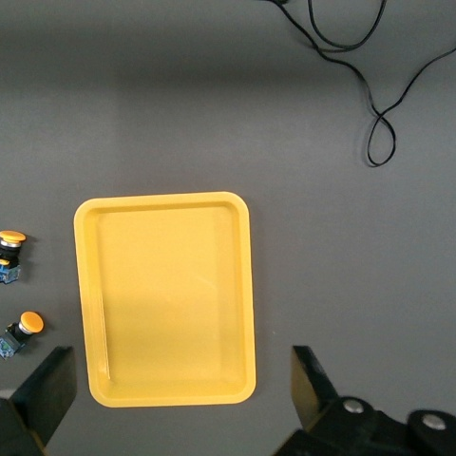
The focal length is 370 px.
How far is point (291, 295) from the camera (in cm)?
59.1
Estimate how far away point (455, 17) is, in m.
0.544
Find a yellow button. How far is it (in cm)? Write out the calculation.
Position in the image: (31, 320)
Opposite edges: (23, 313), (40, 330)
Apparent size = sqrt((40 - 23)**2 + (330 - 313)**2) = 24 px
Actual size ~ 4.0 cm
Depth = focal length * actual size / apparent size = 370 * 4.0 / 24 = 61.7 cm
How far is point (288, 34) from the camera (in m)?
0.555
